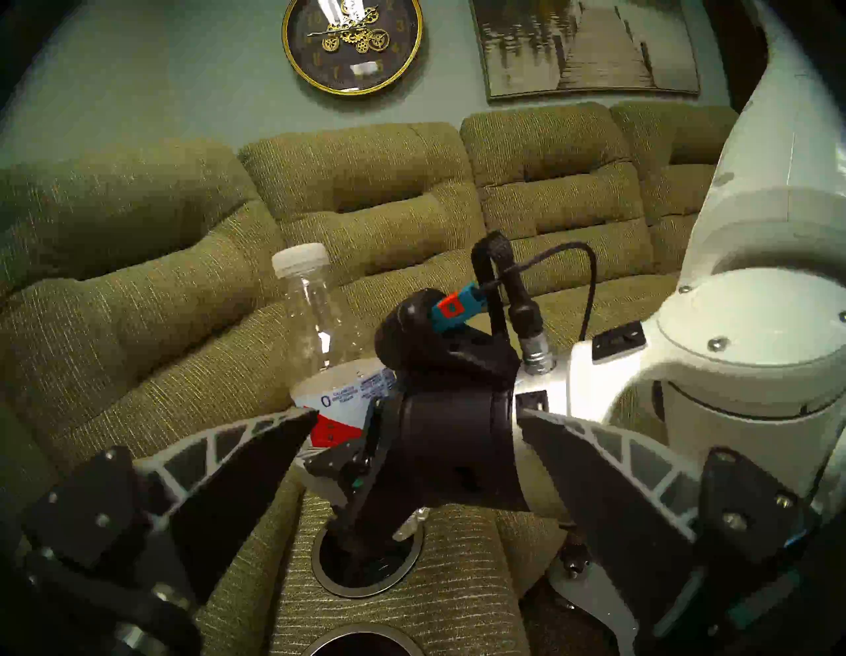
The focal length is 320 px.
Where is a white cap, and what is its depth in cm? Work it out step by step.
Position in the image: (301, 258)
Edges: (273, 266), (327, 251)
Size in pixels = sqrt((327 - 273)^2 + (266 - 251)^2) = 56 px
Real size ≈ 3.4 cm
Distance = focal length * real size / size in pixels = 320 * 3.4 / 56 = 19.4 cm
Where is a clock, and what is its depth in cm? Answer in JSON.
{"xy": [348, 46], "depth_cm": 116.9}
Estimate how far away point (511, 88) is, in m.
1.286
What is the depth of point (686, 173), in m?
1.037
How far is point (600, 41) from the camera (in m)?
1.199
